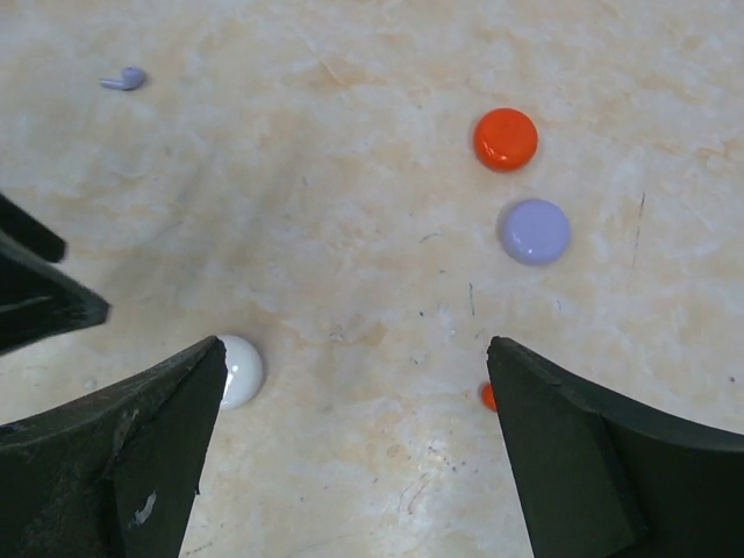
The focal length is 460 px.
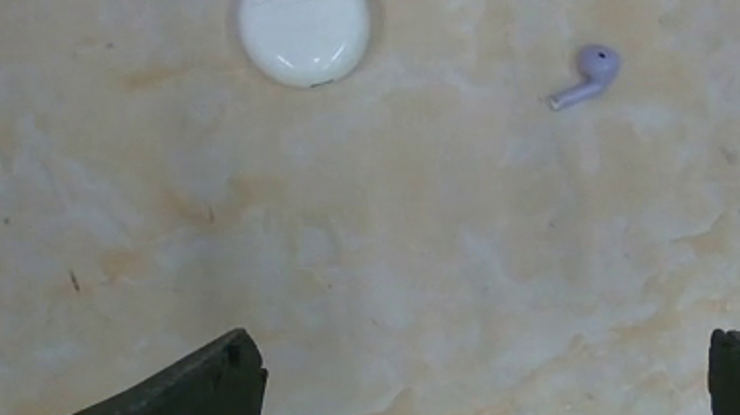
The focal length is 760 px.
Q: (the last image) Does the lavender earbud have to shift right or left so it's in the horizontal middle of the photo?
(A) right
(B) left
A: (B)
